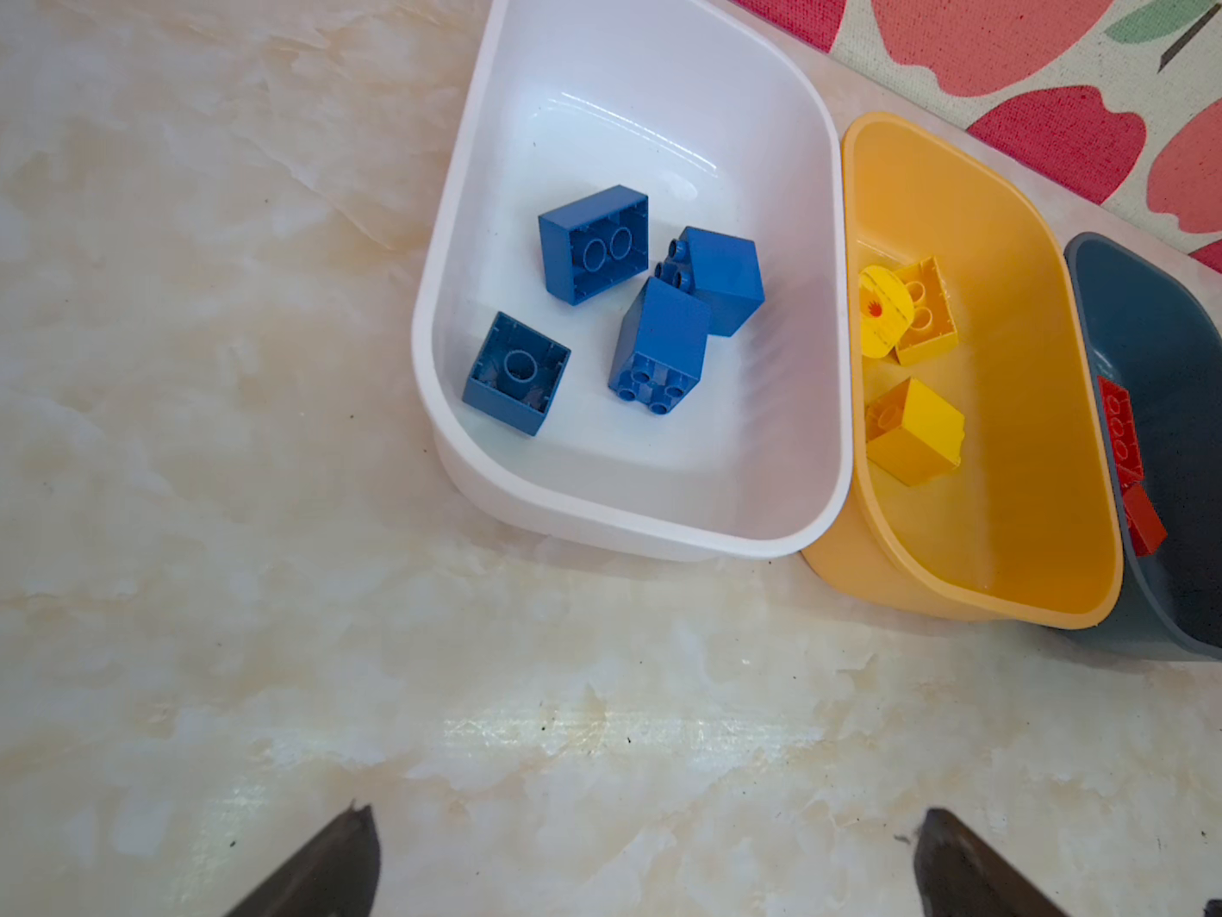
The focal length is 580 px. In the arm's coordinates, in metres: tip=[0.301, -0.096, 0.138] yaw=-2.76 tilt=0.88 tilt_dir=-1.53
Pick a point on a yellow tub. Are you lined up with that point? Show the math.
Yellow tub: pixel (1020, 449)
Where the gripper would land if lowered straight down: (503, 781)
Gap right in the picture: about 0.276 m
Gap up in the picture: about 0.156 m
Picture right, in the arm's axes = (cos(yaw), sin(yaw)) = (cos(-2.76), sin(-2.76)) = (-0.928, -0.372)
Picture up, in the arm's axes = (-sin(yaw), cos(yaw)) = (0.372, -0.928)
Move = gap right * picture right + gap up * picture up = 0.276 * (-0.928, -0.372) + 0.156 * (0.372, -0.928) = (-0.198, -0.247) m
Target = tip + move = (0.301, -0.096) + (-0.198, -0.247) = (0.103, -0.343) m
Distance to move = sqrt((-0.198)^2 + (-0.247)^2) = 0.317 m
Lined up (within 0.02 m)? 0.317 >= 0.02, so no
